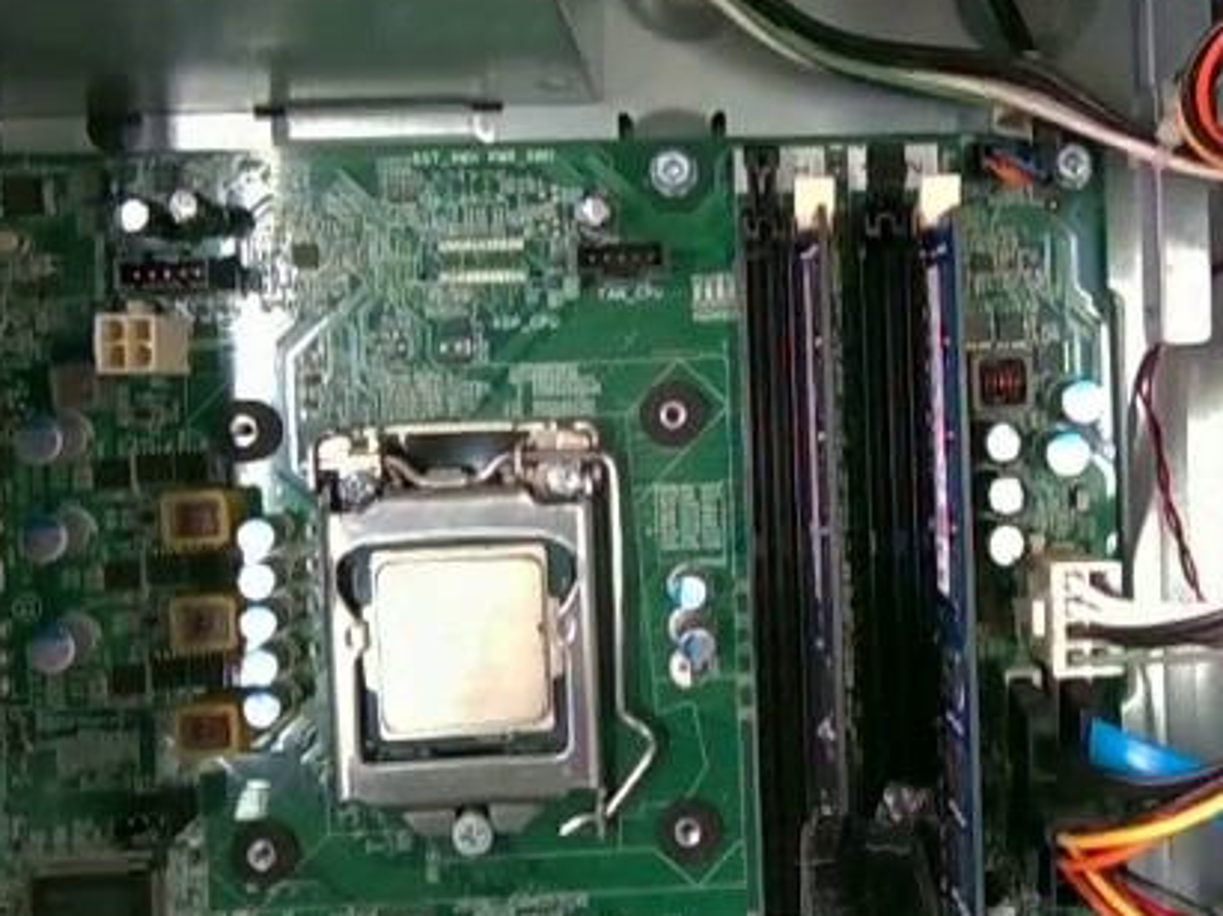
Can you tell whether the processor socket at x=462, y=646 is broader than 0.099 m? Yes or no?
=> no
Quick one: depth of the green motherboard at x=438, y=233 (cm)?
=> Somewhere near 20.9 cm.
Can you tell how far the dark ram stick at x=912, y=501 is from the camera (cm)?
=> Around 20.5 cm.
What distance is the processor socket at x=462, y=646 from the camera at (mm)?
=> Approximately 203 mm.
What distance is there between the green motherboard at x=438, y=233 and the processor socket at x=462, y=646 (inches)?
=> About 2.9 in.
